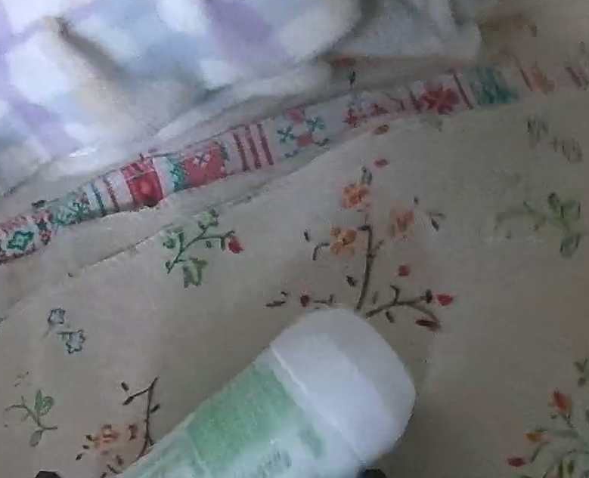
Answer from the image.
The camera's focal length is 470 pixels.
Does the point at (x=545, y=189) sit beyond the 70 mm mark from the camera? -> yes
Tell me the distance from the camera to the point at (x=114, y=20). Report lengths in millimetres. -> Depth: 125 mm.
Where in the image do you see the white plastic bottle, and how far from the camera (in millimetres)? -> (x=284, y=401), 96 mm
